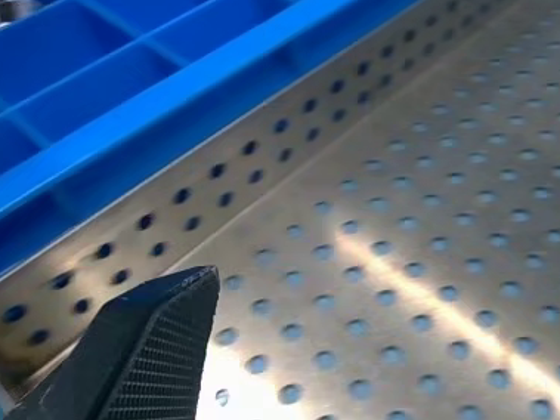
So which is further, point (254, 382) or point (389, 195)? Point (389, 195).
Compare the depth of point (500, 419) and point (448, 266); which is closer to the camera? Point (500, 419).
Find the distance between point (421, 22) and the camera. ~10.8 inches.
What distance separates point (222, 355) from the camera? ~8.2 inches.
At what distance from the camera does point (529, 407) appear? ~7.2 inches.
